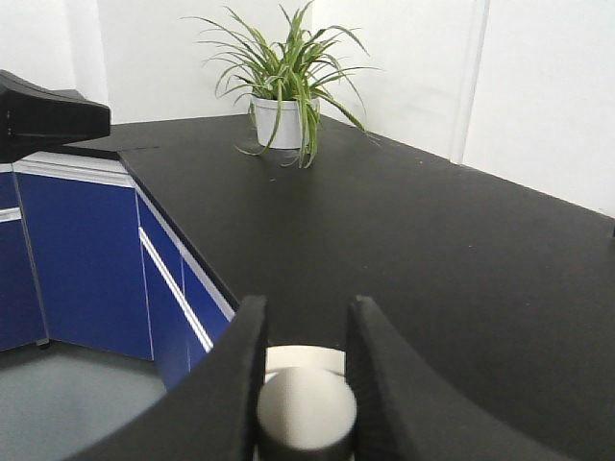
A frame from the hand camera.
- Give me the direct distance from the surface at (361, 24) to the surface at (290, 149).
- Around 0.487 meters, point to point.
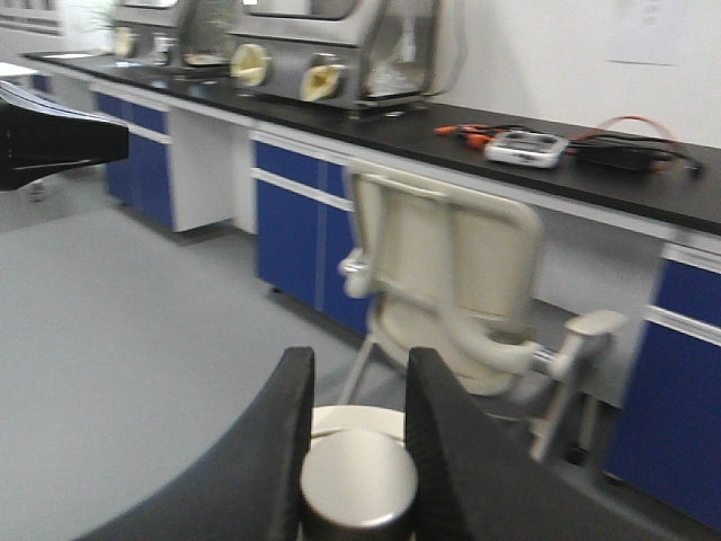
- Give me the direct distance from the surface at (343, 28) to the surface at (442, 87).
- Around 0.536 meters, point to point.
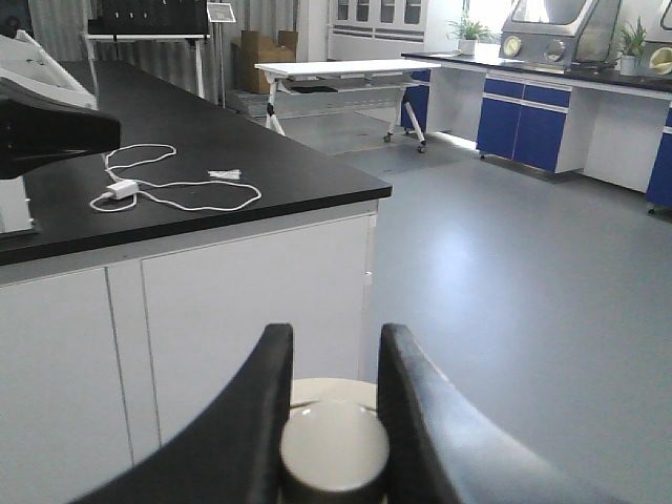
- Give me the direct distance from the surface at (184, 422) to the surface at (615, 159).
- Around 3.546 meters, point to point.
